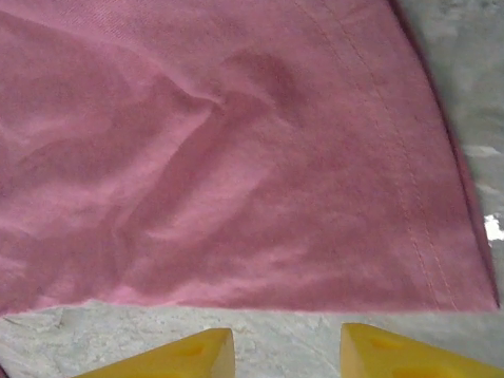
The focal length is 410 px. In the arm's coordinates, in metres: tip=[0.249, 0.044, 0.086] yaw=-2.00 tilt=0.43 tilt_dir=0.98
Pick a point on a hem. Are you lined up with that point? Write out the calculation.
Hem: at (465, 279)
Going straight down, the gripper lands at: (365, 218)
Gap right in the image ≈ 0.038 m
Gap up in the image ≈ -0.021 m
Image right, in the arm's axes = (cos(yaw), sin(yaw)) = (cos(-2.00), sin(-2.00)) = (-0.416, -0.909)
Image up, in the arm's axes = (-sin(yaw), cos(yaw)) = (0.909, -0.416)
Move = gap right × image right + gap up × image up = 0.038 × (-0.416, -0.909) + (-0.021) × (0.909, -0.416) = (-0.035, -0.026) m
New position = tip + move = (0.249, 0.044) + (-0.035, -0.026) = (0.214, 0.018) m
Distance to move = √((-0.035)² + (-0.026)²) = 0.044 m
Lined up (within 0.02 m)? 0.044 ≥ 0.02, so no
